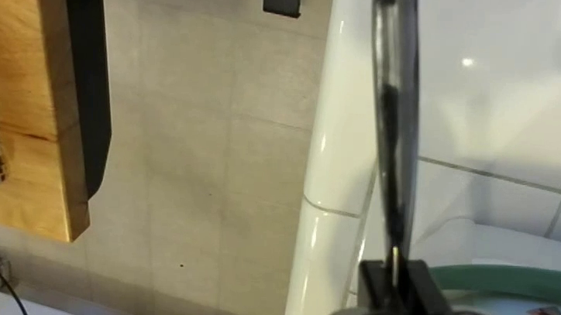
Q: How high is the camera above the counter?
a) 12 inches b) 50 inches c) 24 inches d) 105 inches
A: a)
